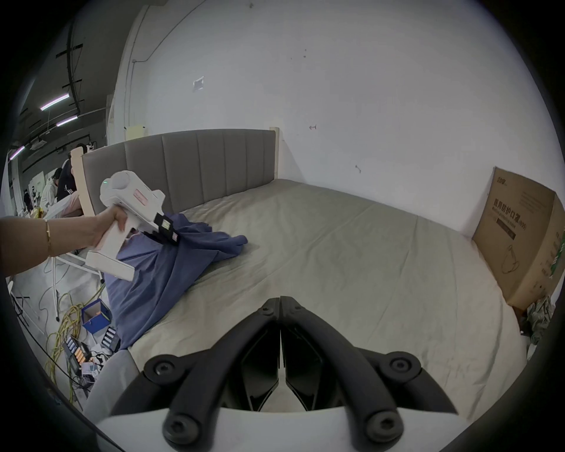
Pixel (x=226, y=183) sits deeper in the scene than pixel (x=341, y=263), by 40.9 cm.
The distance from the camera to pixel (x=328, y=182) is 106.8 cm.
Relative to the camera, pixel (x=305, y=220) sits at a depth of 63.6 cm.
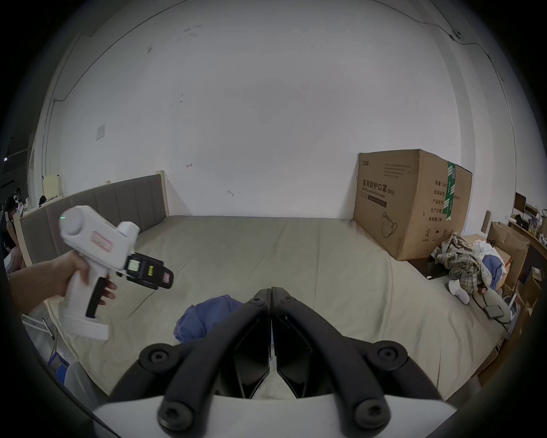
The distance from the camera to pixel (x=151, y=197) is 95.3 cm.
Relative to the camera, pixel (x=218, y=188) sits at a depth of 112.9 cm.
